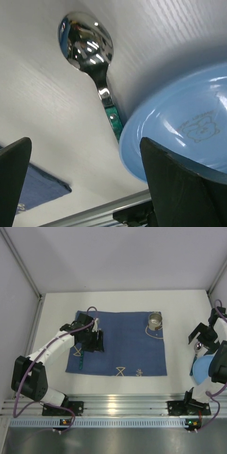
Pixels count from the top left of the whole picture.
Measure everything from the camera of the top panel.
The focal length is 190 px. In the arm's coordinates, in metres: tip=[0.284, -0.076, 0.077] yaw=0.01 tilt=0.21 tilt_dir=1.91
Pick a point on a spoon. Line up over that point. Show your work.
Spoon: at (86, 42)
Where the gripper would land: (89, 97)
Gap right in the picture: about -0.002 m
Gap up in the picture: about 0.065 m
Picture right, in the arm's axes = (cos(yaw), sin(yaw)) = (cos(0.01), sin(0.01)) = (1.000, 0.010)
Picture up, in the arm's axes = (-sin(yaw), cos(yaw)) = (-0.010, 1.000)
Move = gap right * picture right + gap up * picture up = -0.002 * (1.000, 0.010) + 0.065 * (-0.010, 1.000) = (-0.003, 0.065) m
Goal = tip + move = (0.284, -0.076) + (-0.003, 0.065) = (0.281, -0.011) m
Distance to move = sqrt((-0.003)^2 + 0.065^2) = 0.065 m
Lined up before moving (within 0.02 m)? 0.065 >= 0.02, so no
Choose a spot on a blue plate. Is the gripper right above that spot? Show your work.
Blue plate: at (189, 127)
Where the gripper would land: (89, 97)
Gap right in the picture: about 0.117 m
Gap up in the picture: about -0.034 m
Picture right, in the arm's axes = (cos(yaw), sin(yaw)) = (cos(0.01), sin(0.01)) = (1.000, 0.010)
Picture up, in the arm's axes = (-sin(yaw), cos(yaw)) = (-0.010, 1.000)
Move = gap right * picture right + gap up * picture up = 0.117 * (1.000, 0.010) + (-0.034) * (-0.010, 1.000) = (0.117, -0.033) m
Goal = tip + move = (0.284, -0.076) + (0.117, -0.033) = (0.401, -0.109) m
Distance to move = sqrt(0.117^2 + (-0.033)^2) = 0.122 m
Lined up (within 0.02 m)? 0.122 >= 0.02, so no
